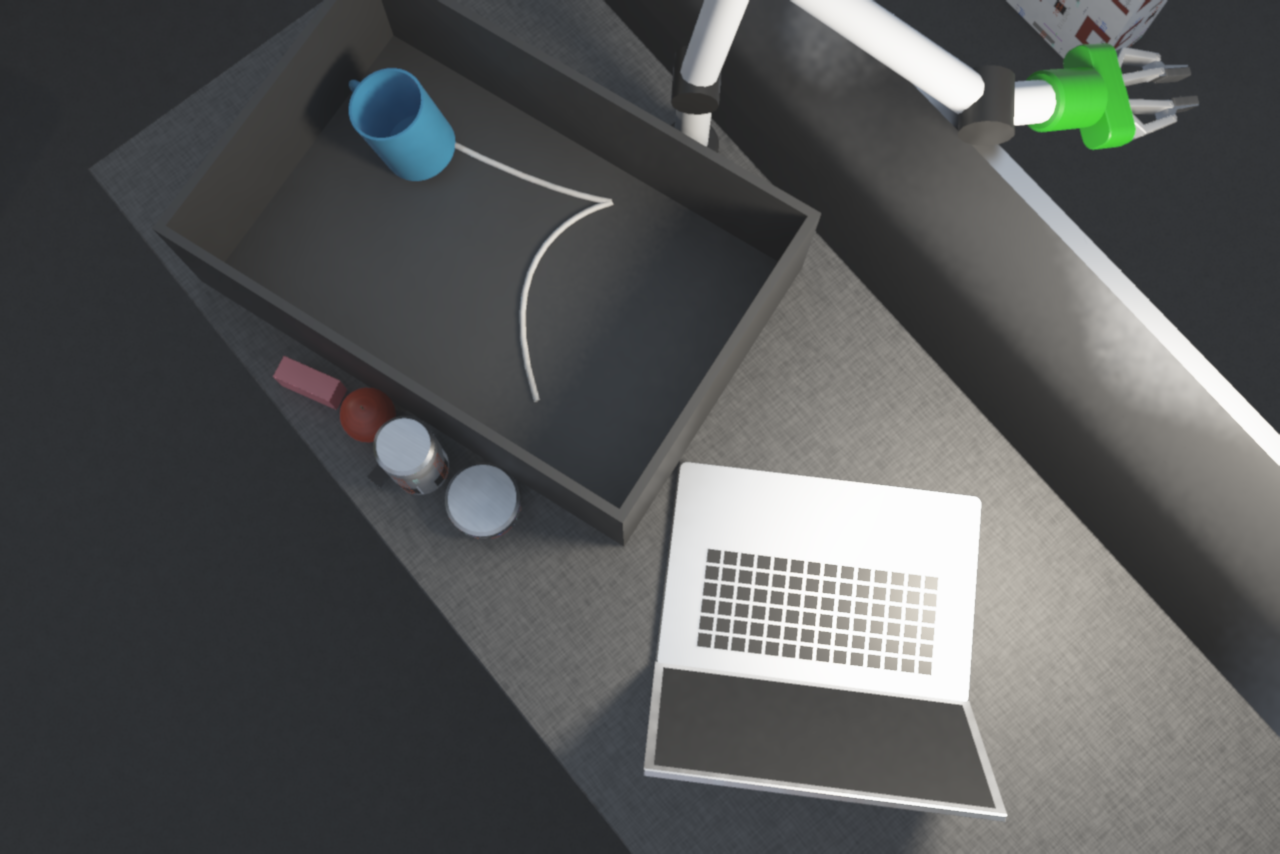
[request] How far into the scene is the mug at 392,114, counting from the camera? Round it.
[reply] 1.6 metres
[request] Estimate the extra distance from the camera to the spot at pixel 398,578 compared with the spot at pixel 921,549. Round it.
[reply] 0.8 metres
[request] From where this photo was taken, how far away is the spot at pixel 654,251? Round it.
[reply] 1.6 metres
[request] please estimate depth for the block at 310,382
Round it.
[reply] 1.5 metres
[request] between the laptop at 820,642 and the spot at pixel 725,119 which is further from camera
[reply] The spot at pixel 725,119
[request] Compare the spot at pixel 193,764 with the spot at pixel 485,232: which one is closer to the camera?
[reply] The spot at pixel 485,232
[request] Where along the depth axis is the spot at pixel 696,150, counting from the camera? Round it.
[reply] 1.5 metres
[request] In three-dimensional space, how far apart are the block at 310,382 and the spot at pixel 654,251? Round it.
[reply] 0.4 metres
